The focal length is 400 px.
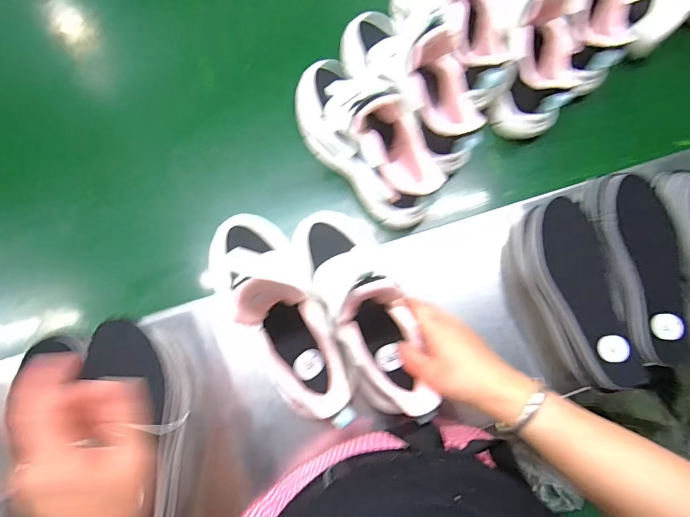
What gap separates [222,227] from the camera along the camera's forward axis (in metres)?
0.434

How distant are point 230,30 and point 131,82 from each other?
156 millimetres

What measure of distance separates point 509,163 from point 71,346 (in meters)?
0.563

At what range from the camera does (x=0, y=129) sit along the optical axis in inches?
21.59

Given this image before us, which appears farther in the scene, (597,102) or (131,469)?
(597,102)

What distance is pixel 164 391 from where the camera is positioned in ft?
1.264

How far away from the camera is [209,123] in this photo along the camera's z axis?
0.526 meters

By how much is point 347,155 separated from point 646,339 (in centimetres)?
38.6

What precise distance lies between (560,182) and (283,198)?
1.226 ft

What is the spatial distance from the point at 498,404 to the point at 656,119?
549mm

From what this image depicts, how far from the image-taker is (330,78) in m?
0.495

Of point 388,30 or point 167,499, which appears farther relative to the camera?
point 388,30

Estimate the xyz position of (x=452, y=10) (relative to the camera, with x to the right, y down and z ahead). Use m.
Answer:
(0.127, -0.292, 0.470)

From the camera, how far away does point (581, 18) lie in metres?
0.501

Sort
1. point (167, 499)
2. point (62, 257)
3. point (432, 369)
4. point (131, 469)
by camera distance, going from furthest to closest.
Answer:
point (62, 257), point (167, 499), point (432, 369), point (131, 469)

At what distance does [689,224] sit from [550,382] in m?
0.236

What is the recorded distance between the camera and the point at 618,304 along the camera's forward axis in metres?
0.432

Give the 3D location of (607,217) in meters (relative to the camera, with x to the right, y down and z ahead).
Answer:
(0.298, -0.046, 0.445)

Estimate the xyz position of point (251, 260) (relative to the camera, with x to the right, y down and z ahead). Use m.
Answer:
(-0.099, 0.002, 0.421)

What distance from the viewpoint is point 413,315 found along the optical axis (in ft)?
1.233

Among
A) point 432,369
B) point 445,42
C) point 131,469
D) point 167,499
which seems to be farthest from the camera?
point 445,42

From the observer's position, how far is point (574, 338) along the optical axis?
42.2cm

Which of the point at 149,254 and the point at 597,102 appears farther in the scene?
the point at 597,102
